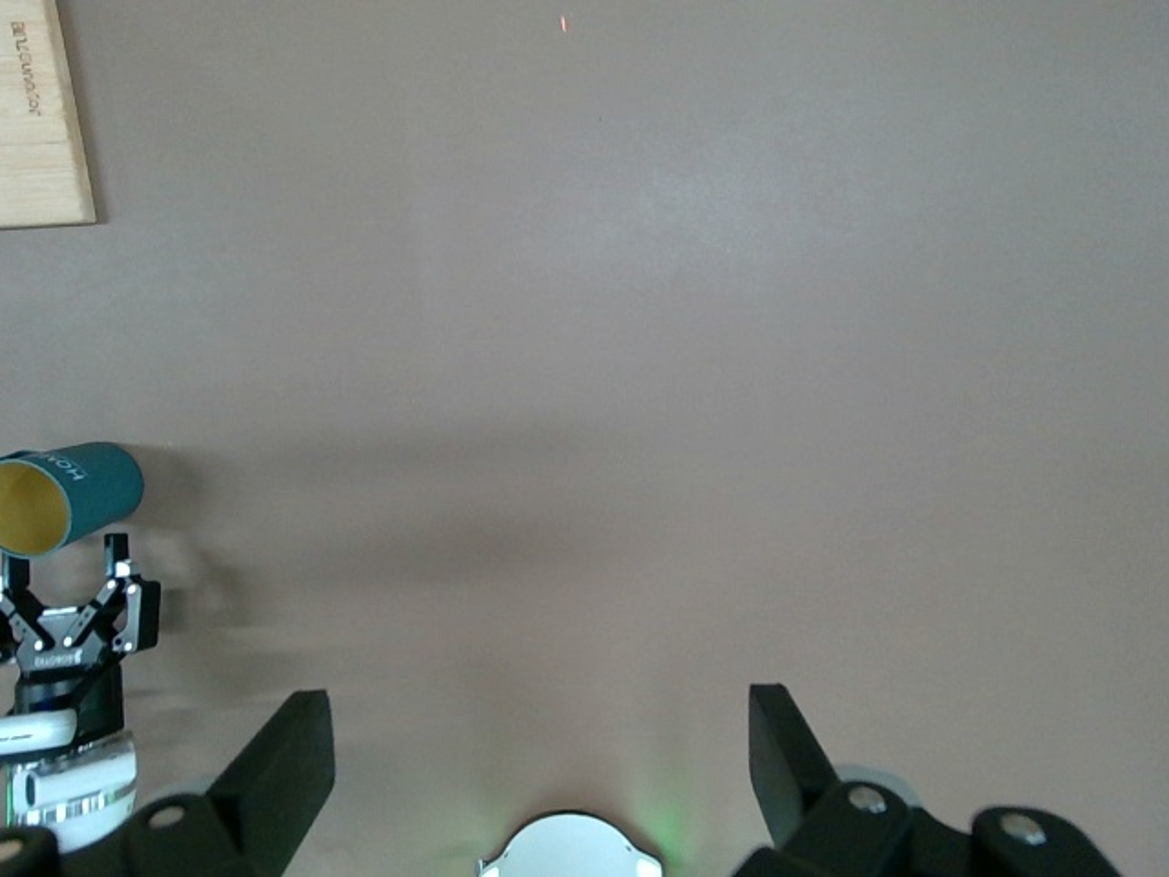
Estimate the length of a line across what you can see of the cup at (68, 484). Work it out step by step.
Physical size ≈ 7.9 cm
Edges: (64, 447), (75, 540)
Size in the image = √((75 - 64)² + (540 - 447)²) = 94 px
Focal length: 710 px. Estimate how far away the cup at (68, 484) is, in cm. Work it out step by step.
Distance = focal length × physical size / size in the image = 710 × 7.9 / 94 = 59.7 cm
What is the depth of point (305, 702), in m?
0.14
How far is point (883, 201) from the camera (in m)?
0.59
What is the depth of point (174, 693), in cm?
69.6
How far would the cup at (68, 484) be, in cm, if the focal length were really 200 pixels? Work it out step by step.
Distance = focal length × physical size / size in the image = 200 × 7.9 / 94 = 16.8 cm
